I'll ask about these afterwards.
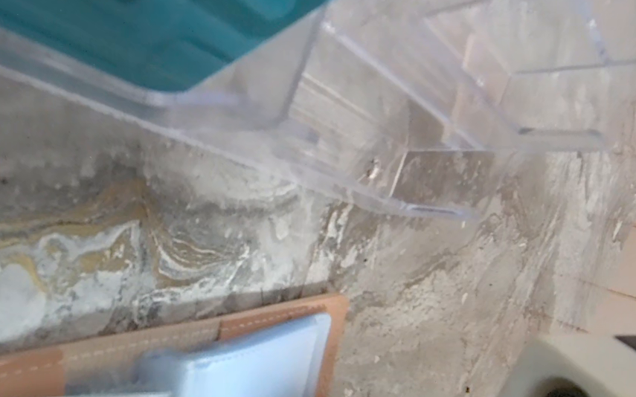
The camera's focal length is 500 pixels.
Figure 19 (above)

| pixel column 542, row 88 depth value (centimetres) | 26.4 |
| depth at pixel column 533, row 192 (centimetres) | 29.9 |
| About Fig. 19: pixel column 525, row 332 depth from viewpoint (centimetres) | 38.2 |
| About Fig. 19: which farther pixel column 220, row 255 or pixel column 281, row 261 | pixel column 281, row 261 |
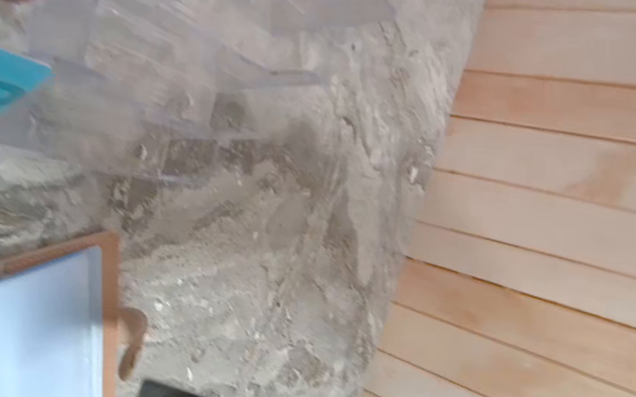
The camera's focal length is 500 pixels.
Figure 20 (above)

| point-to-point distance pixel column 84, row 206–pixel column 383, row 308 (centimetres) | 50.5 |
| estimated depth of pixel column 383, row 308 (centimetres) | 65.9 |
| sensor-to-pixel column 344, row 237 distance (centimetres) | 48.0 |
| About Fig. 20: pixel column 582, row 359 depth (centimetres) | 67.7 |
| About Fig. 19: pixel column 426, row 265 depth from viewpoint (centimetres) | 22.0 |
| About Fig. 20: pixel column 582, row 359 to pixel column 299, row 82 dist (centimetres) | 52.7 |
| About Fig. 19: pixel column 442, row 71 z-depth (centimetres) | 18.5 |
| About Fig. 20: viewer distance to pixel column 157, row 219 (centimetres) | 24.7 |
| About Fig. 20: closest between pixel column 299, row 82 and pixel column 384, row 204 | pixel column 299, row 82 |
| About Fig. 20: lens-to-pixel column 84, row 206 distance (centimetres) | 20.4 |
